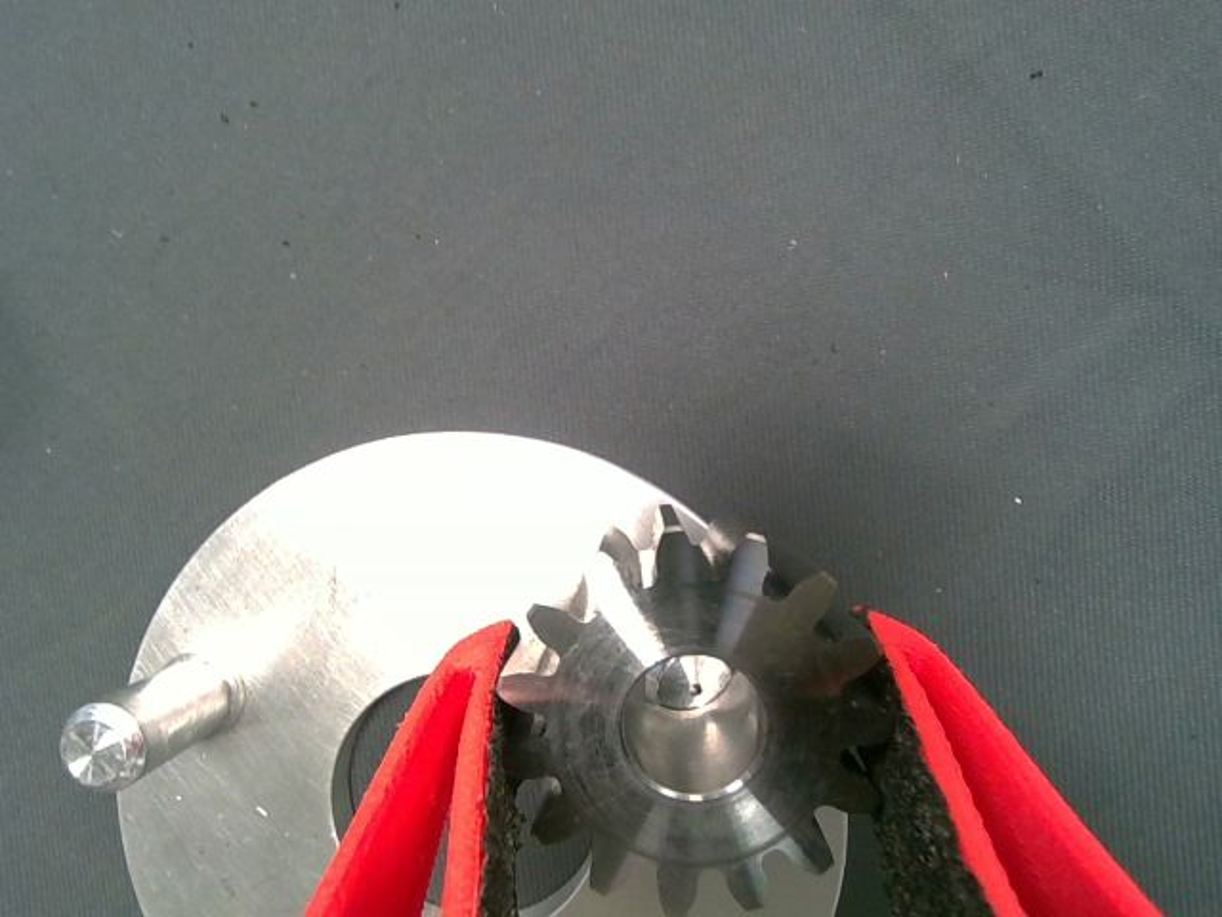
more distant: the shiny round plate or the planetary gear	The shiny round plate
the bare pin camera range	0.113 metres
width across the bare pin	0.013 metres
